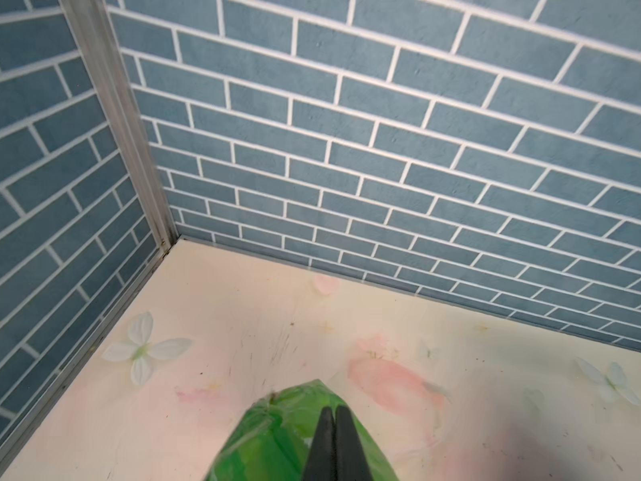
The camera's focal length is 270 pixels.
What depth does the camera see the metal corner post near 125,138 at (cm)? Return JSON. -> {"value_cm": 44.1}
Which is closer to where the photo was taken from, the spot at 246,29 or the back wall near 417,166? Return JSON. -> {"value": "spot at 246,29"}
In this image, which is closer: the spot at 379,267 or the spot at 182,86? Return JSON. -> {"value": "spot at 182,86"}
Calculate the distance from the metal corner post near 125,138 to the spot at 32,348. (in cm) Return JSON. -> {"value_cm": 30.3}
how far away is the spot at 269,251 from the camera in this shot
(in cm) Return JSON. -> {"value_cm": 58.0}
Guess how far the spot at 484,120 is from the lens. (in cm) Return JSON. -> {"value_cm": 34.3}
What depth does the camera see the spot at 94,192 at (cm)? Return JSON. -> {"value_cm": 43.1}
